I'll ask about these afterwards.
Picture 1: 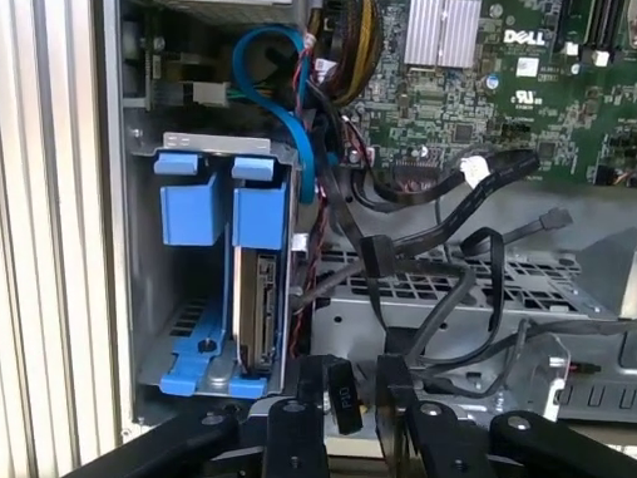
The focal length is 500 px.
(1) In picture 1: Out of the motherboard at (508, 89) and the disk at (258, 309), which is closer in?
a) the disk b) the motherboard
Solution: a)
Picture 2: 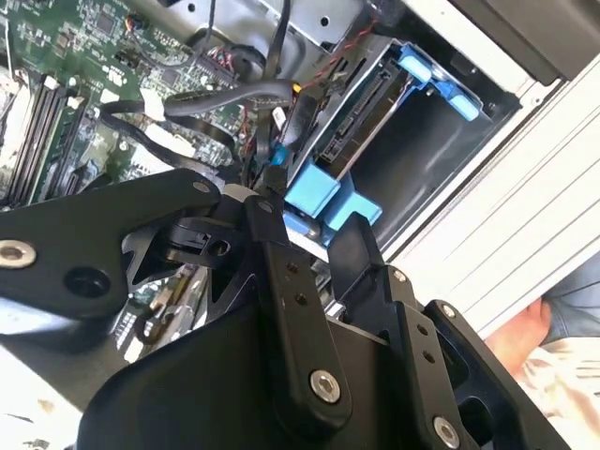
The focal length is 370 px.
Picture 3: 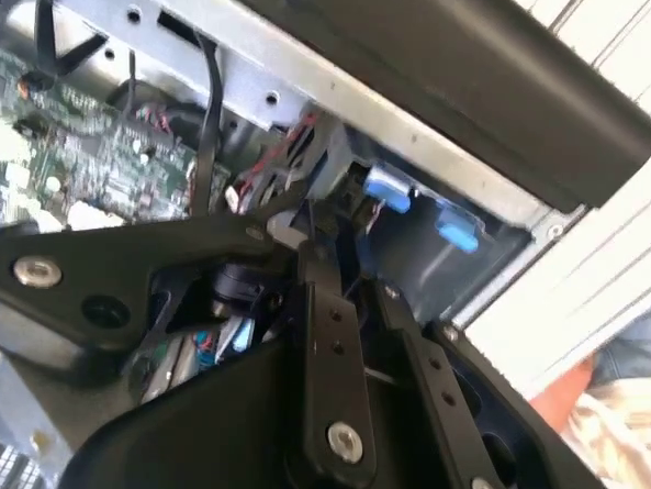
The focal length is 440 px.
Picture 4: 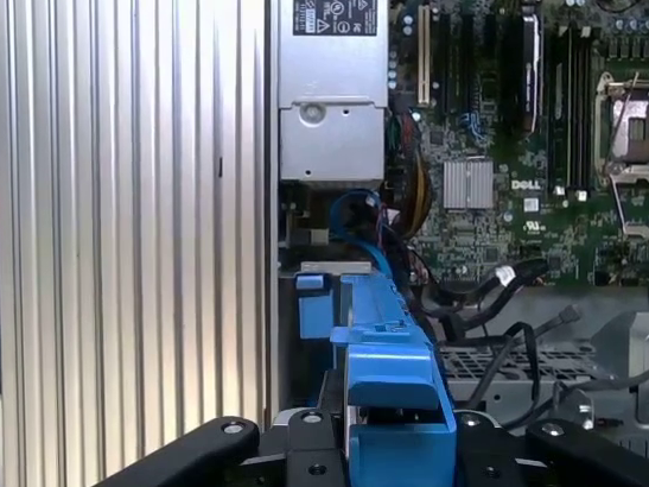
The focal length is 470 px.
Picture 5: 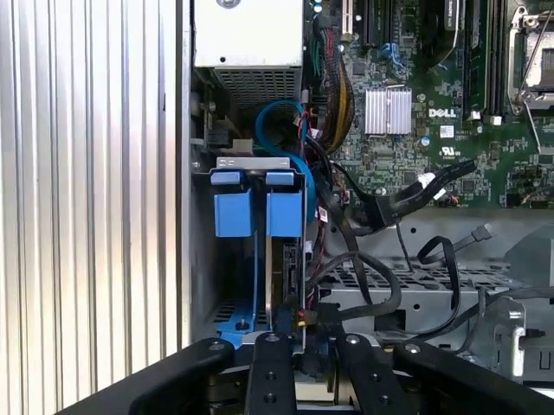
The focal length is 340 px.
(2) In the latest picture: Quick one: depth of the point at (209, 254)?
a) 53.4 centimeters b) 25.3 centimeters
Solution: b)
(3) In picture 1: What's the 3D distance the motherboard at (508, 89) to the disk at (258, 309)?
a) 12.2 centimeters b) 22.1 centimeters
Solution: b)
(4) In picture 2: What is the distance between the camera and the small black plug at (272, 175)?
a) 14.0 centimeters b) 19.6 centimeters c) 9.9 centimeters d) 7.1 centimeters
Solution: a)
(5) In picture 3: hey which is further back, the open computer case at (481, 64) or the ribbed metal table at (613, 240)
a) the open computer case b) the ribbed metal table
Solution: b)
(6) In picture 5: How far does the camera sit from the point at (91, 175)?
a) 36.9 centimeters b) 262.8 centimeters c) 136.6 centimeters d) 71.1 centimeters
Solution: a)
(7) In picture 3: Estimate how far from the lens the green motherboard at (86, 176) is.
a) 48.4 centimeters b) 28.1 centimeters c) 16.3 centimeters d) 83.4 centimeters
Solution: b)
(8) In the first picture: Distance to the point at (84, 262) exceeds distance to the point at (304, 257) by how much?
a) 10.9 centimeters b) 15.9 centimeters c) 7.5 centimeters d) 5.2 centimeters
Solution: a)
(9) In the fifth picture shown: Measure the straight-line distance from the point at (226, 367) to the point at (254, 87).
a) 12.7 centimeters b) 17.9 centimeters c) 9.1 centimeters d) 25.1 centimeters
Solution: b)
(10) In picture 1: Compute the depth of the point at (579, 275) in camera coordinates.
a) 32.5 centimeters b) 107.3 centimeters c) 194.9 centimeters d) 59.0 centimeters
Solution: a)
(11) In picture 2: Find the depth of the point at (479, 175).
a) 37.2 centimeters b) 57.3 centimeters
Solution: a)
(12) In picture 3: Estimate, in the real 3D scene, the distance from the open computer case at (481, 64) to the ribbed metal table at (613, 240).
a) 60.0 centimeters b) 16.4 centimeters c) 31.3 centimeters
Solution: c)
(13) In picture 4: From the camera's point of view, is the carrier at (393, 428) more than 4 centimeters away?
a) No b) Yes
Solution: b)
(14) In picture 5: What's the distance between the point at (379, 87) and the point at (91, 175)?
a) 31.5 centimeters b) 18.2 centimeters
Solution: a)
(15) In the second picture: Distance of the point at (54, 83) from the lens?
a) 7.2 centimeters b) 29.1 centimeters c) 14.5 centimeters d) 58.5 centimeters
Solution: b)
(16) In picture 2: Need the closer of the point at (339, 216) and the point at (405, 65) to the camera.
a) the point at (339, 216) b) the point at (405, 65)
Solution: b)
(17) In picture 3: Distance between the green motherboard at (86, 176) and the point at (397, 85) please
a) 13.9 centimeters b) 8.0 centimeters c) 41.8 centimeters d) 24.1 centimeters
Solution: d)
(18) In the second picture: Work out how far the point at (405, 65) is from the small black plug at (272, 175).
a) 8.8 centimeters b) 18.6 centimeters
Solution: a)
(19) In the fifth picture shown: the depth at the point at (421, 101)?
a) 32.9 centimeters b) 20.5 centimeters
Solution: a)
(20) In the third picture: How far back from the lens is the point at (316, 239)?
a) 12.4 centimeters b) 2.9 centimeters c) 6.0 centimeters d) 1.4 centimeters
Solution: a)
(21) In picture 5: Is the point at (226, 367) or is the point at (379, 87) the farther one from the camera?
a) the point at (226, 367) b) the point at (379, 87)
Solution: b)
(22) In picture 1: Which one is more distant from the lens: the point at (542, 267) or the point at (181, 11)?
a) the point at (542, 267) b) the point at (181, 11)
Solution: a)
